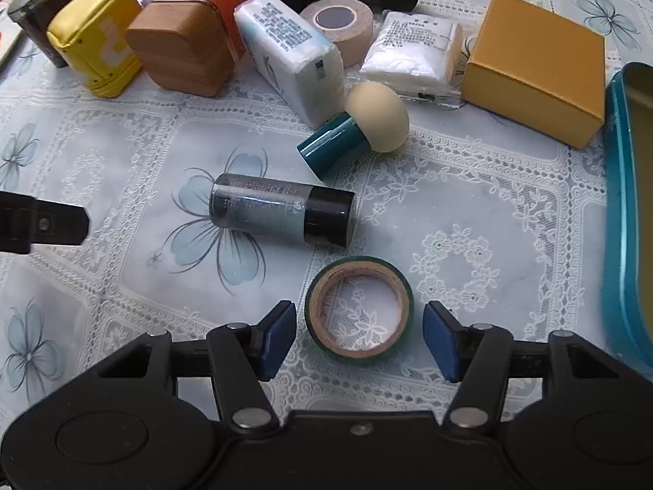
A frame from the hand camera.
How wide should I open the fingers to get around the green-edged tape roll (cm)?
4.9
What distance separates the yellow box @ [535, 67] from the camera (cm)?
18.4
What's the camera depth reading for the green-edged tape roll (cm)?
17.0
